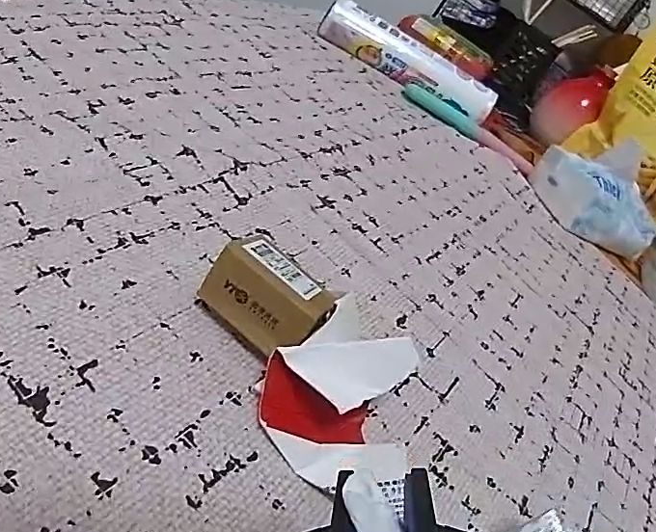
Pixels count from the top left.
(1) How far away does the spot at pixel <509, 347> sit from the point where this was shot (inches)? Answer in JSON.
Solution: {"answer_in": 13.3}
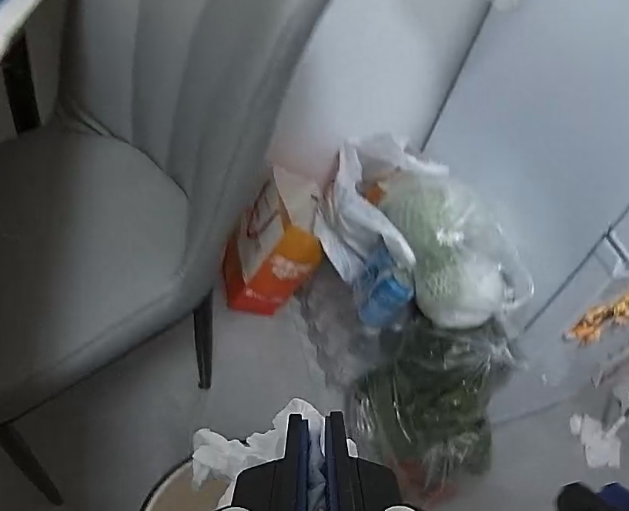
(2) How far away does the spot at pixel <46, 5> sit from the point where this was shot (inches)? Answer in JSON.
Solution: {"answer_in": 23.3}
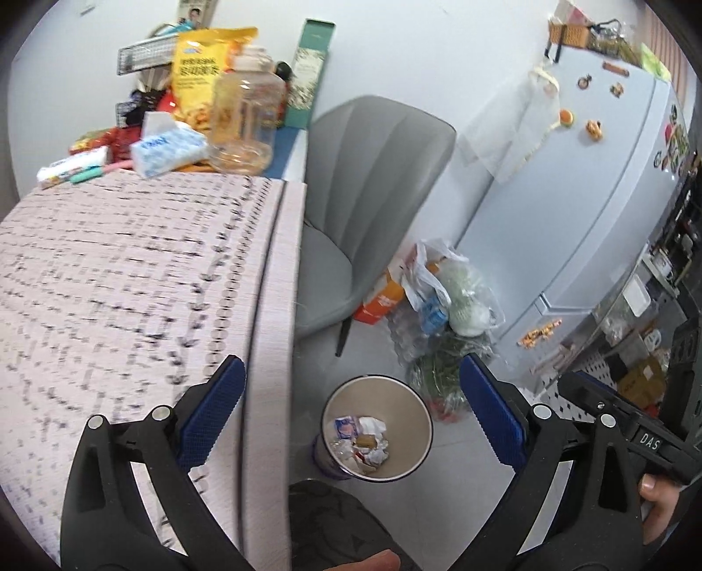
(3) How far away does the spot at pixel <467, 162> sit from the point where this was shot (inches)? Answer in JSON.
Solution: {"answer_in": 35.0}
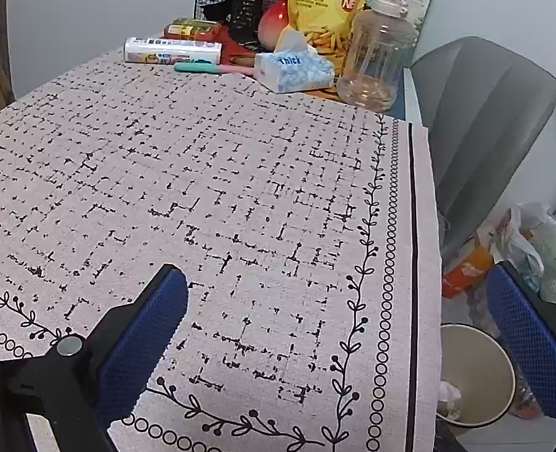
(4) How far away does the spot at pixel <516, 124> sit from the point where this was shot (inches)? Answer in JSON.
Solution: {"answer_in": 27.3}
